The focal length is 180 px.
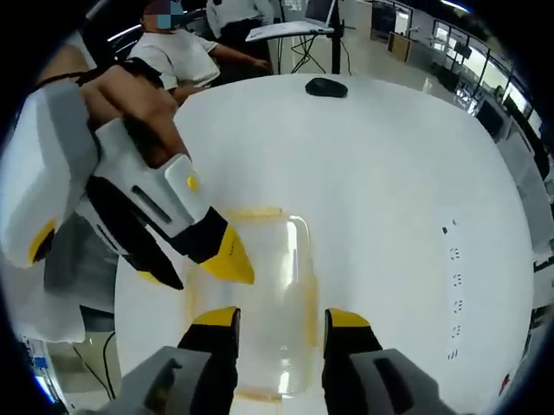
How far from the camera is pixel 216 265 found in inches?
3.89

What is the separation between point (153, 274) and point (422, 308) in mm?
314

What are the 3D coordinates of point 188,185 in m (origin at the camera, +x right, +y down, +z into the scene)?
(-0.040, -0.016, 0.074)

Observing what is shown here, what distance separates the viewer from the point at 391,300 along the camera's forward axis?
18.3 centimetres

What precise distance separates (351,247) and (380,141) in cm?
21.5

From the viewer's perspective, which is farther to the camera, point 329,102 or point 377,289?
point 329,102

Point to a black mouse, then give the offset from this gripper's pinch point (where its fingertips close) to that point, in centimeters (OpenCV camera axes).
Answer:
(326, 86), offset (10.3, -36.9, 20.4)

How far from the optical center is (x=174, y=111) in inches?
3.36

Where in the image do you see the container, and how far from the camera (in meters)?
(260,285), 0.214 meters

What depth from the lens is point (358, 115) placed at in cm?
31.0

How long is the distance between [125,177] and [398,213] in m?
0.292

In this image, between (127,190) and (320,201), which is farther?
(320,201)

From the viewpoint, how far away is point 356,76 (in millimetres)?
392

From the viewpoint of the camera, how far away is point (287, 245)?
0.229m

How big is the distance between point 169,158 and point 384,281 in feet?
0.812

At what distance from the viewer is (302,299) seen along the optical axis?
201 millimetres

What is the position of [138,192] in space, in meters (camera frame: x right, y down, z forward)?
(-0.064, -0.013, 0.065)

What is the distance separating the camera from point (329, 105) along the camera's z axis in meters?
0.331

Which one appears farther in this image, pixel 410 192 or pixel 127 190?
pixel 410 192

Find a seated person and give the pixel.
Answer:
[186, 56]
